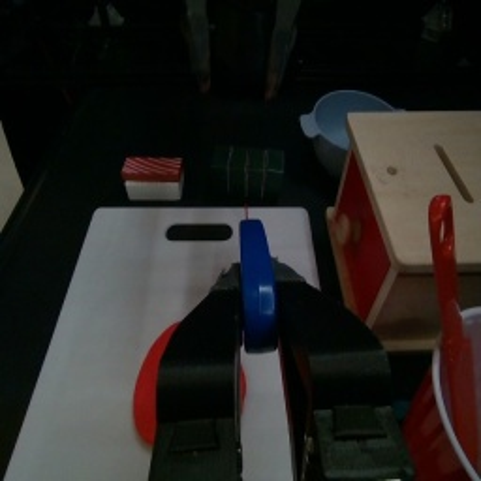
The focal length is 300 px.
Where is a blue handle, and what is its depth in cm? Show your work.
Location: (258, 280)
Edge pixels: (243, 286), (273, 285)
Apparent size = sqrt((273 - 243)^2 + (286 - 285)^2) = 30 px
Actual size: about 1.1 cm
Distance from the camera = focal length * actual size / apparent size = 300 * 1.1 / 30 = 11.0 cm
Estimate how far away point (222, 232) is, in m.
0.381
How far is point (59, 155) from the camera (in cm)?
47.8
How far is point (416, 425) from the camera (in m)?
0.199
